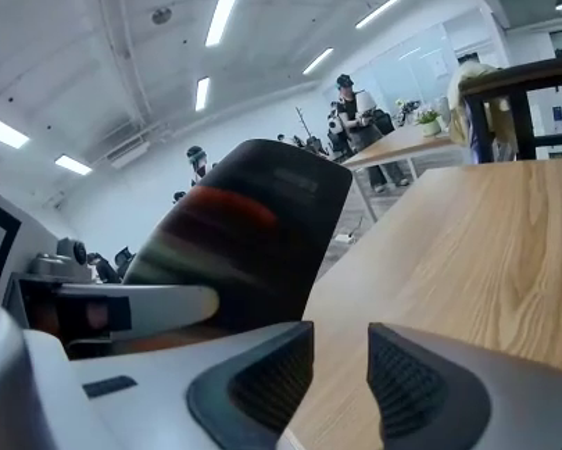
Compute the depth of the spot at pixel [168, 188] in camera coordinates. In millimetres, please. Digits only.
4996

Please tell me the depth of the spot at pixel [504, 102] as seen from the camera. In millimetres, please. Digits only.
338

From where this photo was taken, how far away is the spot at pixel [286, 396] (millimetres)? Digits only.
81

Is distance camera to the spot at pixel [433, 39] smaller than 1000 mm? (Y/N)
N

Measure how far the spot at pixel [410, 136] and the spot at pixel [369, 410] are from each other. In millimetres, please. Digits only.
1525

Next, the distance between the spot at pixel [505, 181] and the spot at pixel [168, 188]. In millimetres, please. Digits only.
5761

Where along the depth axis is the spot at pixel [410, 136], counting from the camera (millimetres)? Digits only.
1184

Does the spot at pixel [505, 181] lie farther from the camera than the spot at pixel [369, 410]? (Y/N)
Y

